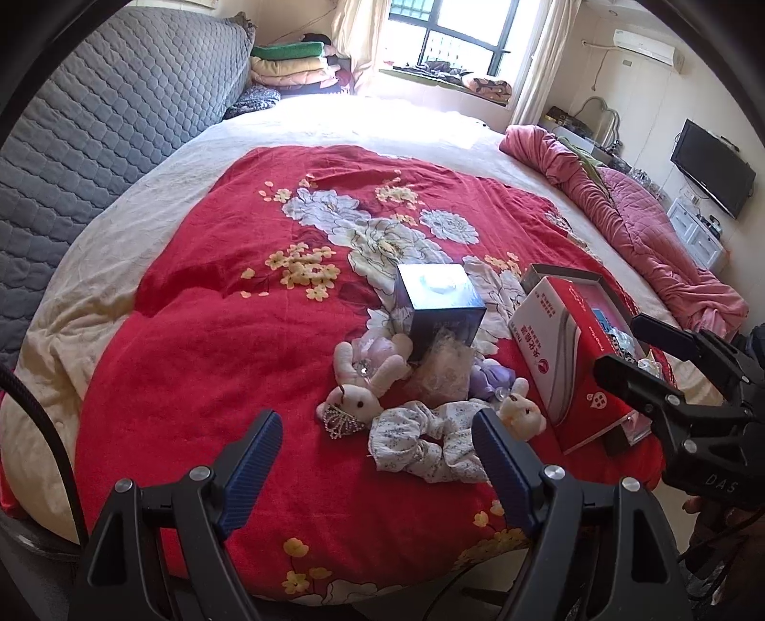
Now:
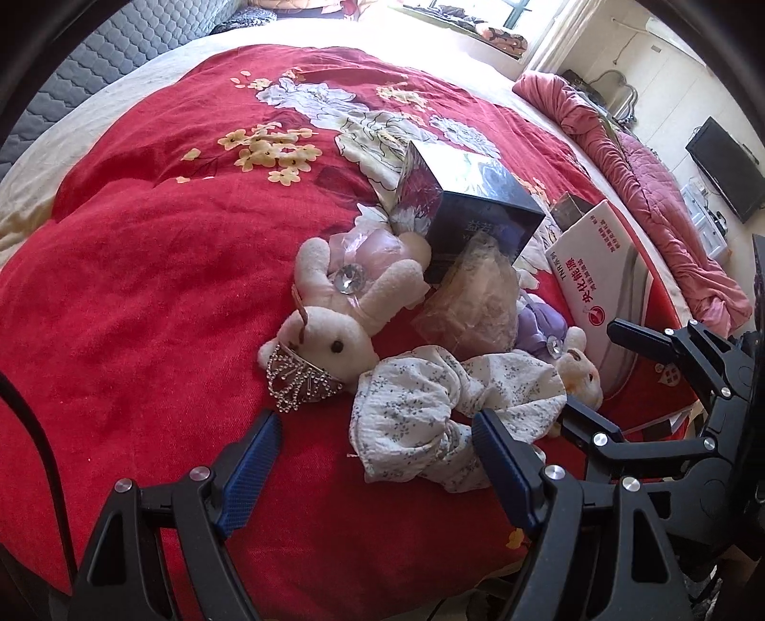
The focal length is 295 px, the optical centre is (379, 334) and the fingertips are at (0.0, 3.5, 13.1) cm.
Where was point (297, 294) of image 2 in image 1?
[336, 377]
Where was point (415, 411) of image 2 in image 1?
[400, 433]
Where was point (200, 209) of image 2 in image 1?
[267, 321]
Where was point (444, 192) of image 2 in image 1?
[415, 310]
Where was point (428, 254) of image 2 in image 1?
[410, 346]
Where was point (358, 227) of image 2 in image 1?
[369, 331]
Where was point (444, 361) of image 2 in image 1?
[419, 408]
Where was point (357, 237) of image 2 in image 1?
[368, 341]
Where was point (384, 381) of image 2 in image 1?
[385, 420]
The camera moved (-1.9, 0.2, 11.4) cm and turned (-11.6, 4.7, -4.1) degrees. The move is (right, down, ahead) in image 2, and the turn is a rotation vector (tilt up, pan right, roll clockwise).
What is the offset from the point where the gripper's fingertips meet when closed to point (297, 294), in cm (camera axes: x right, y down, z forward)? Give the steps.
Same point in image 1: (336, 377)
Lens distortion: too large to triangulate
Estimated depth: about 13.6 cm
Right of the camera = (x - centre x) * depth / focal length = (297 - 379) * 13.6 / 295 = -3.8 cm
Down from the camera = (y - centre y) * depth / focal length = (294 - 334) * 13.6 / 295 = -1.8 cm
From the fingertips = (right, down, depth) - fingertips = (-3.8, -1.8, 13.6) - (0.0, 3.5, 13.1) = (-3.8, -5.3, 0.5) cm
Between the fingers? no
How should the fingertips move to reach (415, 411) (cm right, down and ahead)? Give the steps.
Same point in image 1: (400, 433)
Lens distortion: small
Corrected for the turn = (400, 433) rotated by (11.6, -4.7, 4.1) degrees = (371, 370)
Parallax in x = 371 - 415 = -44 px
Pixels from centre = 371 - 379 = -8 px
Depth = (focal length * move right - pixels from centre * move ahead) / parallax = (295 * (-1.9) - (-8) * 11.4) / (-44) = (-560.5 - (-91.2)) / (-44) = -469.3 / (-44) = 10.7 cm
Right of the camera = (x - centre x) * depth / focal length = (415 - 379) * 10.7 / 295 = 1.3 cm
Down from the camera = (y - centre y) * depth / focal length = (411 - 334) * 10.7 / 295 = 2.8 cm
From the fingertips = (right, down, depth) - fingertips = (1.3, 2.8, 10.7) - (0.0, 3.5, 13.1) = (1.3, -0.7, -2.4) cm
Between the fingers? maybe
